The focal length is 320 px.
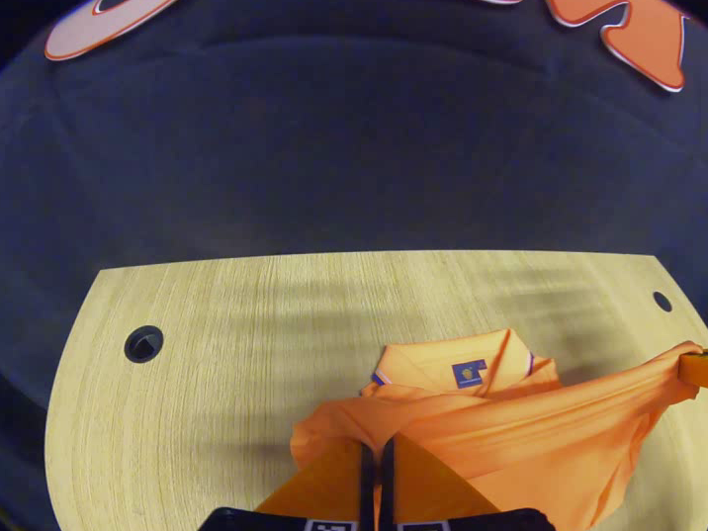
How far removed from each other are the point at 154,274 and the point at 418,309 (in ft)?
1.28

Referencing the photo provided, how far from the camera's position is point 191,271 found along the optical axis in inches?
16.69

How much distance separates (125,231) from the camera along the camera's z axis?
343 millimetres

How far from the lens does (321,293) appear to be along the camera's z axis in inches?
15.67

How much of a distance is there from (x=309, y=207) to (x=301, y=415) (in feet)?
0.88

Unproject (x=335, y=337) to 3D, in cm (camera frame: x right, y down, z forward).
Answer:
(-2.1, 9.1, 34.4)

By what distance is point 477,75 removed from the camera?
23.9cm

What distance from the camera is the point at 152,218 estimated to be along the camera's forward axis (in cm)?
33.7

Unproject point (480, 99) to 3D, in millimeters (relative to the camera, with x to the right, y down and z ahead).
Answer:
(122, -198, 263)

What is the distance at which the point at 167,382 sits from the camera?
0.940ft

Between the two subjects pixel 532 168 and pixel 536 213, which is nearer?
pixel 532 168

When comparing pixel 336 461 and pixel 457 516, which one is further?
pixel 336 461

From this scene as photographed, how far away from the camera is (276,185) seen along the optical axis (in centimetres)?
34.8

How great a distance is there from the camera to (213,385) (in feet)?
0.95

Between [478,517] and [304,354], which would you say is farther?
[304,354]

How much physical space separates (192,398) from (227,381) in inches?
1.85

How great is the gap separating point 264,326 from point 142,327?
17.6cm
